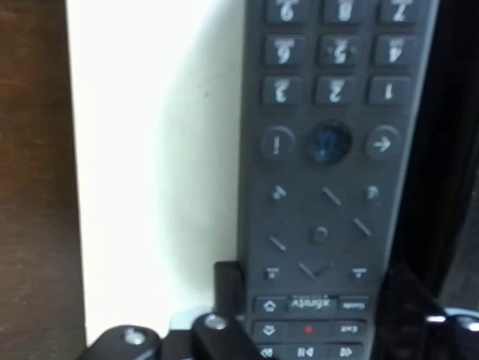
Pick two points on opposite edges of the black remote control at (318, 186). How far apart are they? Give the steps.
True size ≈ 4.4 cm
Edges: (240, 183), (400, 190)
Size in the image = √((400 − 240)² + (190 − 183)²) = 160 px
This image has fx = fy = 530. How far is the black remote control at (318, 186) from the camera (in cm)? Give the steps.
Depth = focal length × true size ÷ size in the image = 530 × 4.4 ÷ 160 = 14.6 cm
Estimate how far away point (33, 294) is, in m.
0.167
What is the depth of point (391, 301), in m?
0.151
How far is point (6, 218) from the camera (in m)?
0.155
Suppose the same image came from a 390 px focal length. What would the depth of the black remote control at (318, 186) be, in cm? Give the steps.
Depth = focal length × true size ÷ size in the image = 390 × 4.4 ÷ 160 = 10.7 cm
